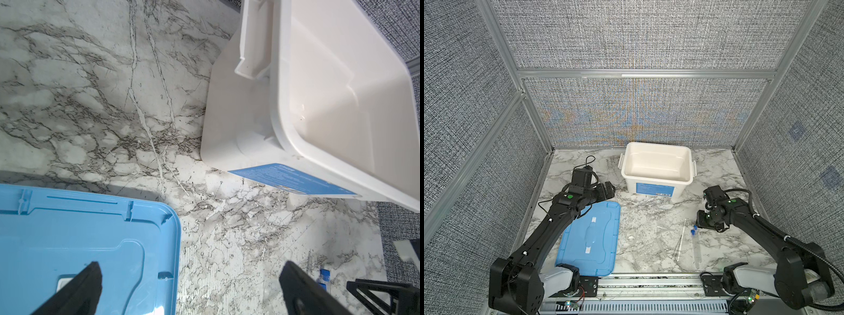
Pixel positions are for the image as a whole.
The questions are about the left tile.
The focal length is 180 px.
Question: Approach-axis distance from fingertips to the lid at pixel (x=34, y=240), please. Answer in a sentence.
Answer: Along where the gripper points, the separation between its tips and the lid at pixel (x=34, y=240) is 8cm.

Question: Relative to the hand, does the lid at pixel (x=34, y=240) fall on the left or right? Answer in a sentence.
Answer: Relative to the gripper, the lid at pixel (x=34, y=240) is on the left.

